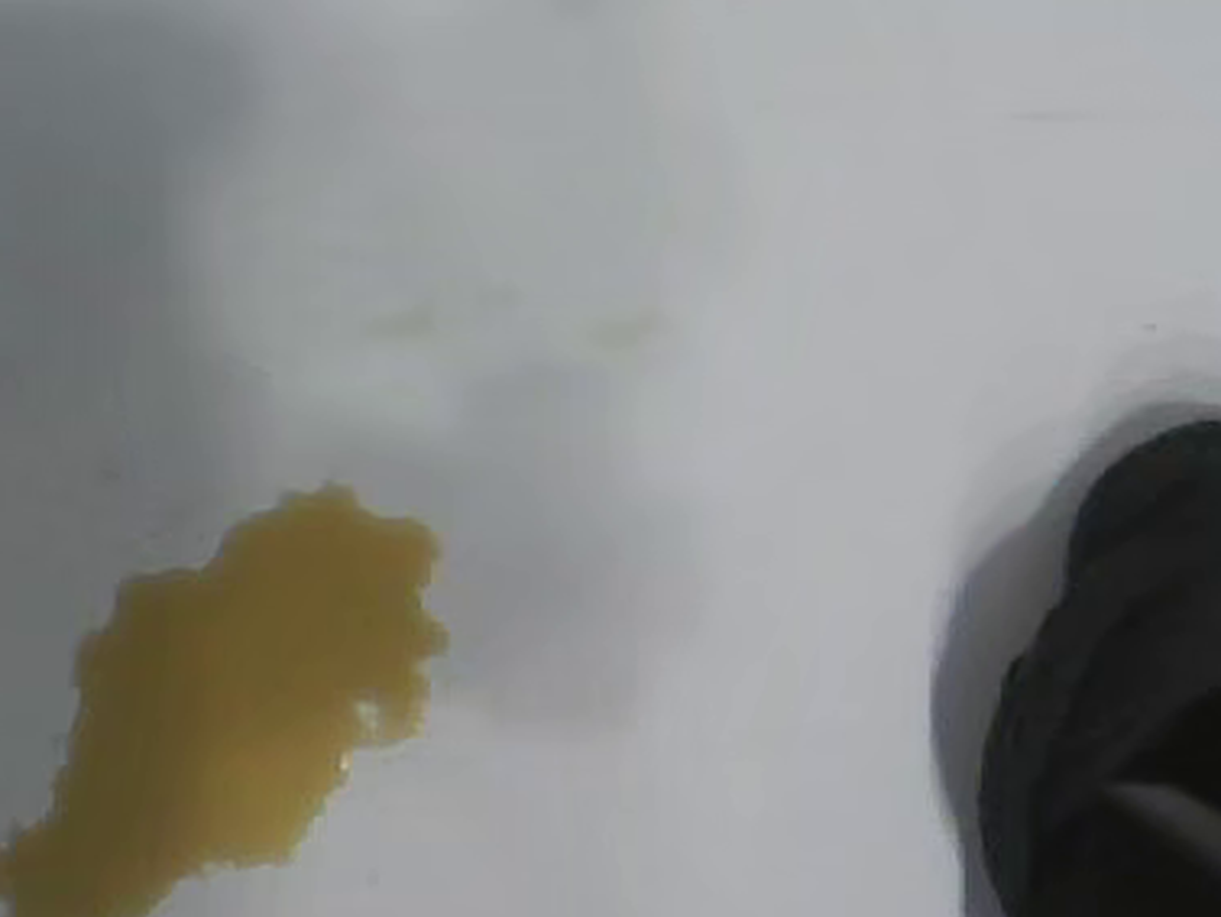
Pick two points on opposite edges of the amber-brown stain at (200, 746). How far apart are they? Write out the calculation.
Actual size ≈ 5.7 cm
Edge pixels: (119, 594), (262, 863)
Size in pixels = √((262 − 119)² + (863 − 594)²) = 305 px
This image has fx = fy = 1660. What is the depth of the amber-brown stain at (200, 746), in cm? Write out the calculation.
Depth = focal length × actual size ÷ size in pixels = 1660 × 5.7 ÷ 305 = 31.0 cm
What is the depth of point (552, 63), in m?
0.29
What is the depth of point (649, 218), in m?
0.29
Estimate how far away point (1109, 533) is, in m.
0.25
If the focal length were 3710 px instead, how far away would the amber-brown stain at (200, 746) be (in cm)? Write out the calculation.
Depth = focal length × actual size ÷ size in pixels = 3710 × 5.7 ÷ 305 = 69.3 cm
